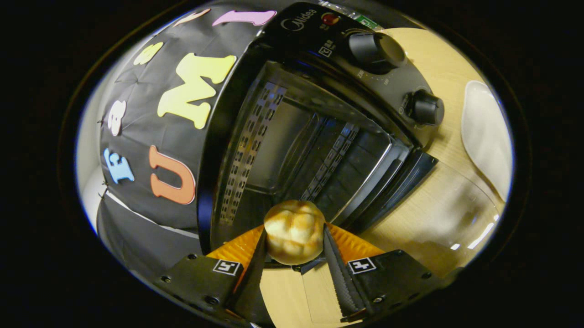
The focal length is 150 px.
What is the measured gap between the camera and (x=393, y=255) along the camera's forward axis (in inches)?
2.16

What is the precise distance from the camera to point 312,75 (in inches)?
2.70

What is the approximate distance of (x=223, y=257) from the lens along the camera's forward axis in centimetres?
7.1

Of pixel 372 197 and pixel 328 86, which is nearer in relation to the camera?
pixel 328 86

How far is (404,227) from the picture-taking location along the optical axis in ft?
0.400

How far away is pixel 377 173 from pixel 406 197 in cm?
5.5

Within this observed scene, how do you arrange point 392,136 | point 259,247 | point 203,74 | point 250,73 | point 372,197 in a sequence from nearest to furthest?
point 250,73, point 259,247, point 392,136, point 372,197, point 203,74

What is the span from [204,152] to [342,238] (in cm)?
12.0

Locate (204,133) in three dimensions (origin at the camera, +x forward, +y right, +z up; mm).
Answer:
(470, -340, 146)

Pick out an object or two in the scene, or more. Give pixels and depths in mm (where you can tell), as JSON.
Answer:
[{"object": "electric oven", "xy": [301, 150]}, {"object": "bread roll", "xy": [294, 232], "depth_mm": 115}]

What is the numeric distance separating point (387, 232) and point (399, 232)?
0.019 metres

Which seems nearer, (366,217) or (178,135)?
(366,217)

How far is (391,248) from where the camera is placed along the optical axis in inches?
4.98

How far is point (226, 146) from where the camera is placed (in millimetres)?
75

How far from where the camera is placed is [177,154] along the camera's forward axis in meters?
0.457

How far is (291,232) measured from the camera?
0.116 meters

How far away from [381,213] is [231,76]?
0.647 feet

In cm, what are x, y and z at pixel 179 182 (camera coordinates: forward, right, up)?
(51.0, -51.6, -8.1)
